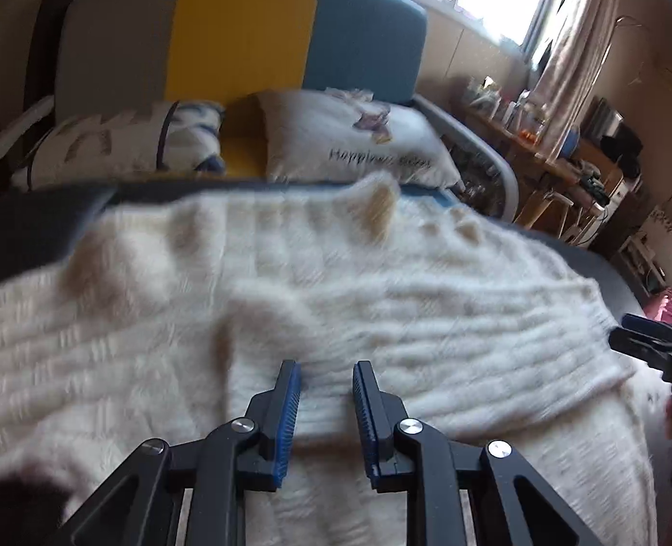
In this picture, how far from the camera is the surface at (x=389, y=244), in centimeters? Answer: 20.7cm from the camera.
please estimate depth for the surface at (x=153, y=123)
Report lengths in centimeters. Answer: Its depth is about 46.1cm.
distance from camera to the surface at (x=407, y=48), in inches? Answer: Maybe 28.2in.
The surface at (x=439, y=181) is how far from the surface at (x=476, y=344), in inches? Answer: That's roughly 26.7in.
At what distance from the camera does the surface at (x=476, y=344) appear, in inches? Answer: It's roughly 6.3in from the lens.
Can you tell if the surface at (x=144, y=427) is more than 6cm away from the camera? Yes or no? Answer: Yes
